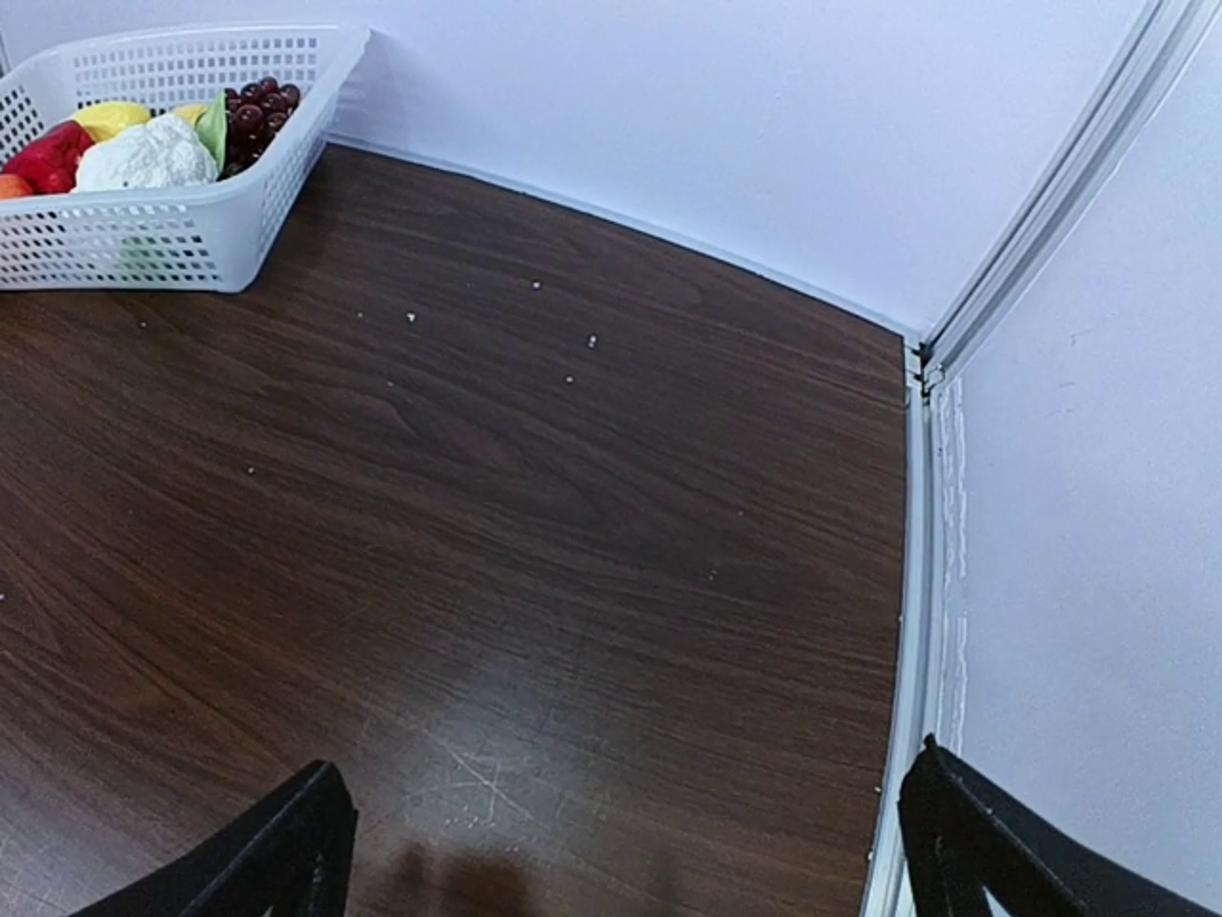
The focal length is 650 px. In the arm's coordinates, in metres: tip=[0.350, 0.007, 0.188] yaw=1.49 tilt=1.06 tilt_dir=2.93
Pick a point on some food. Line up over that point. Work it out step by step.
Food: pixel (159, 153)
Where the gripper would land: (536, 841)
Gap right in the image ≈ -0.282 m
Gap up in the image ≈ 0.329 m
Image right, in the arm's axes = (cos(yaw), sin(yaw)) = (cos(1.49), sin(1.49)) = (0.081, 0.997)
Image up, in the arm's axes = (-sin(yaw), cos(yaw)) = (-0.997, 0.081)
Move = gap right × image right + gap up × image up = -0.282 × (0.081, 0.997) + 0.329 × (-0.997, 0.081) = (-0.351, -0.255) m
Target = tip + move = (0.350, 0.007) + (-0.351, -0.255) = (-0.001, -0.248) m
Length of the move = √((-0.351)² + (-0.255)²) = 0.434 m
Lined up to begin with (within 0.02 m)? 0.434 ≥ 0.02, so no
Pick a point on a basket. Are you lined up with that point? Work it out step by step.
Basket: pixel (205, 237)
Where the gripper would land: (536, 841)
Gap right in the image ≈ -0.216 m
Gap up in the image ≈ 0.266 m
Image right, in the arm's axes = (cos(yaw), sin(yaw)) = (cos(1.49), sin(1.49)) = (0.081, 0.997)
Image up, in the arm's axes = (-sin(yaw), cos(yaw)) = (-0.997, 0.081)
Move = gap right × image right + gap up × image up = -0.216 × (0.081, 0.997) + 0.266 × (-0.997, 0.081) = (-0.283, -0.194) m
Target = tip + move = (0.350, 0.007) + (-0.283, -0.194) = (0.067, -0.187) m
Length of the move = √((-0.283)² + (-0.194)²) = 0.343 m
Lined up (within 0.02 m)? 0.343 ≥ 0.02, so no
